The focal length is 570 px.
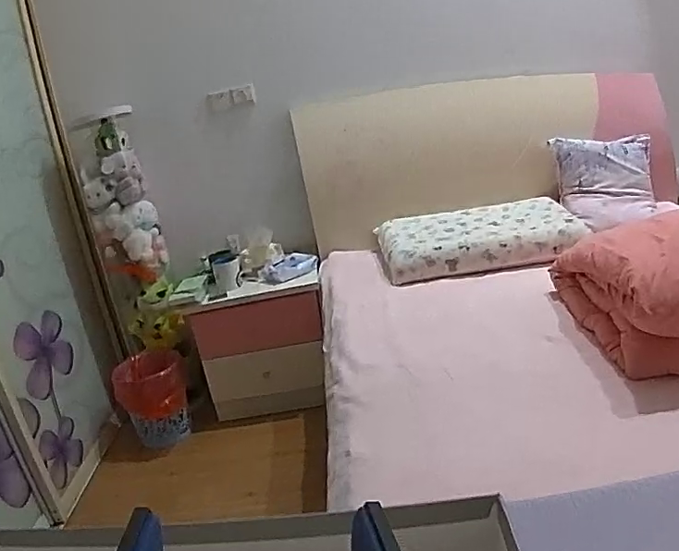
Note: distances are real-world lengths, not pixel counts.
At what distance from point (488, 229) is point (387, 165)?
18.53 inches

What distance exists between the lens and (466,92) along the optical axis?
198.0 centimetres

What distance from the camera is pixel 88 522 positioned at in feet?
4.867

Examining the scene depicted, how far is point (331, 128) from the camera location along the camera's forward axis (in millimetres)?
2011

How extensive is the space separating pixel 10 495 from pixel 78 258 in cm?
99.0

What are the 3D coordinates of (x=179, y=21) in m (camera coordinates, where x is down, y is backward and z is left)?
(-0.978, -1.947, 0.556)

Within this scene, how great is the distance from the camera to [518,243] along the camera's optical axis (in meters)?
1.661

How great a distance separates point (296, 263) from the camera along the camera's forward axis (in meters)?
1.972

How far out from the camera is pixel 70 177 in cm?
201.4

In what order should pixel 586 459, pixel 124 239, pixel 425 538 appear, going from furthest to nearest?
pixel 124 239, pixel 586 459, pixel 425 538

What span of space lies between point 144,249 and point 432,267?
1.000m

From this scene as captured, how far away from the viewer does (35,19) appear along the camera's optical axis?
1903mm

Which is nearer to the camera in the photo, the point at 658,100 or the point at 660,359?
the point at 660,359

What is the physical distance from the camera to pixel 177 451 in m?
1.822

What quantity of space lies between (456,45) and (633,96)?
0.719m

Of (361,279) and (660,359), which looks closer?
(660,359)

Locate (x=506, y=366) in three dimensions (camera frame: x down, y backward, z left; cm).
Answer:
(17.6, -113.5, -34.7)

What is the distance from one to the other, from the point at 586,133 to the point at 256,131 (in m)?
1.237

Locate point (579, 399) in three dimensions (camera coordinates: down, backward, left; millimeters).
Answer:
(209, -967, -446)

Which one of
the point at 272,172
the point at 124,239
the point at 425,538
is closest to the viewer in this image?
the point at 425,538

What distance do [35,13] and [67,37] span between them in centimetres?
19.7

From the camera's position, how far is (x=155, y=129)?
2.043 metres
